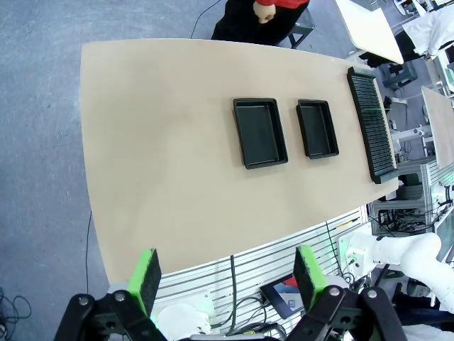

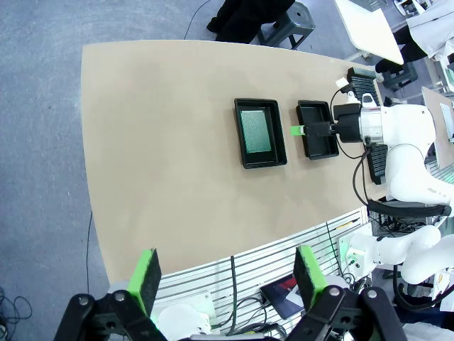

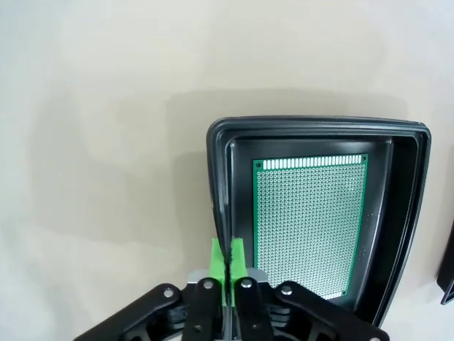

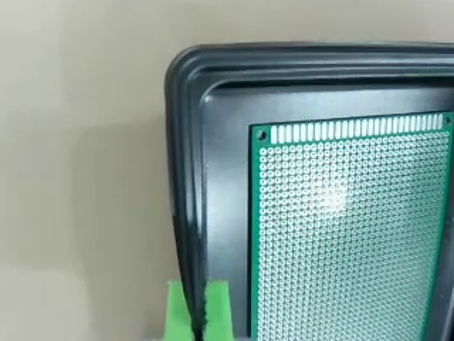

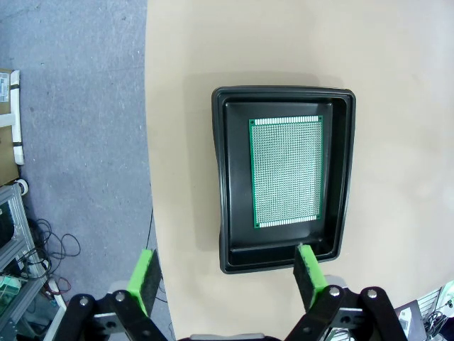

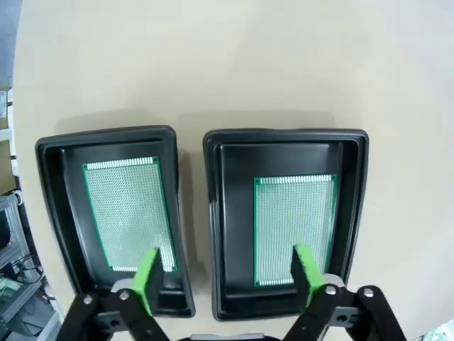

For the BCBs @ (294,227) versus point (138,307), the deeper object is the BCBs @ (294,227).
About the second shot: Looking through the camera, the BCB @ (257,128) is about 28 in away.
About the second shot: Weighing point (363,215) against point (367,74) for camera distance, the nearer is point (367,74).
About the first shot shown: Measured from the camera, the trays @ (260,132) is 28 in away.
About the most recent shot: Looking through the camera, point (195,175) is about 9 in away.
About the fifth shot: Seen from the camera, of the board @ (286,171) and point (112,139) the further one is point (112,139).
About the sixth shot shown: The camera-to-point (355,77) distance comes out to 8 in.
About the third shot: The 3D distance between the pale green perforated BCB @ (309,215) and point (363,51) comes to 5 in.
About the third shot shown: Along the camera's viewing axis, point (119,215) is 6 in out.
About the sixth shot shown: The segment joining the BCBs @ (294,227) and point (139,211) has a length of 6 in.
